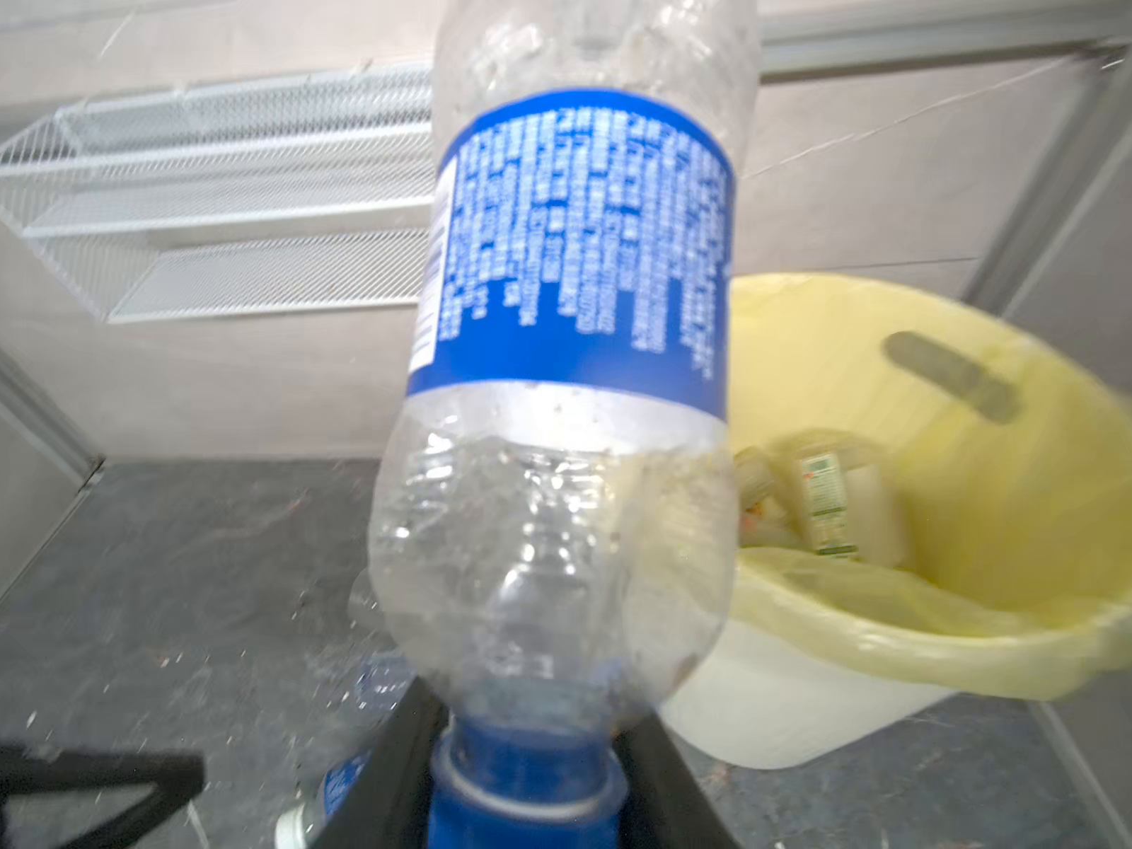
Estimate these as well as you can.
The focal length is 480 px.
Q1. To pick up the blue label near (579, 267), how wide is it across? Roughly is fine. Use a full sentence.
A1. To fit around the blue label near (579, 267), the fingers should spread 5 cm.

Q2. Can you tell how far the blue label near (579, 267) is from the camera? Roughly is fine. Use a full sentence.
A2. The distance between the camera and the blue label near (579, 267) comes out to 7 cm.

